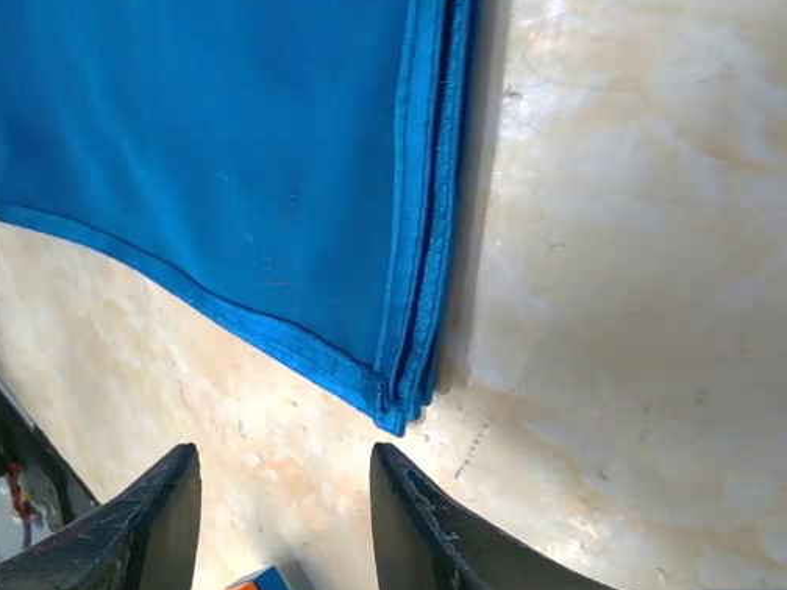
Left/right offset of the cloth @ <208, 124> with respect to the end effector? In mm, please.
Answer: Left: 22 millimetres.
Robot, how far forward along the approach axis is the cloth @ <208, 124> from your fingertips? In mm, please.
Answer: About 89 millimetres.
